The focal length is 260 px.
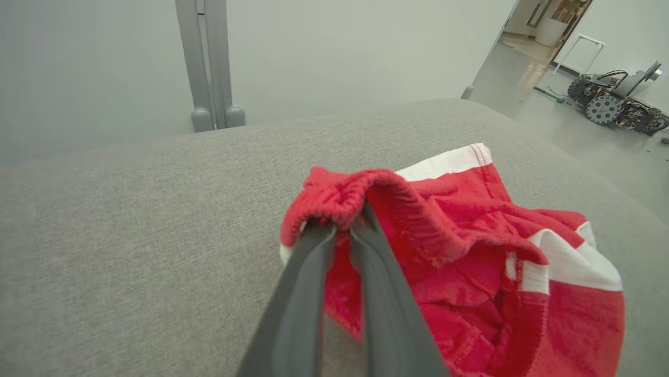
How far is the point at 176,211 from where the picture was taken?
7.78 inches

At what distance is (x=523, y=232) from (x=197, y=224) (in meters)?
0.238

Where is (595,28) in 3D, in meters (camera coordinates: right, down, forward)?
(2.643, -1.535, 2.434)

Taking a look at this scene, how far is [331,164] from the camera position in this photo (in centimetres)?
27.4

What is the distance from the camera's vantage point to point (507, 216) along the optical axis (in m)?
0.182

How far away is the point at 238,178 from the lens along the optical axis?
0.776 ft

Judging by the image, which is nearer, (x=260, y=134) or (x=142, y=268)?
(x=142, y=268)

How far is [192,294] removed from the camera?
0.512 ft

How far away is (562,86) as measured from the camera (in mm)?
2369

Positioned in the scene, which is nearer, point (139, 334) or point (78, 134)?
point (139, 334)

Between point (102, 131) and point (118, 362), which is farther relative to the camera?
point (102, 131)

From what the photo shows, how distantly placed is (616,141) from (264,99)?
2441 millimetres

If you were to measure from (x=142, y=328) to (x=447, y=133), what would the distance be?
0.409 metres

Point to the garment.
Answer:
(470, 251)

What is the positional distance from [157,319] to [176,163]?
0.145m

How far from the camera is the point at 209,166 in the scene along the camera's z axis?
244 millimetres

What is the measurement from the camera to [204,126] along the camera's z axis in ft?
1.850

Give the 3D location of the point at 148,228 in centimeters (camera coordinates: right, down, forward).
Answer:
(-13.5, 3.5, 18.3)
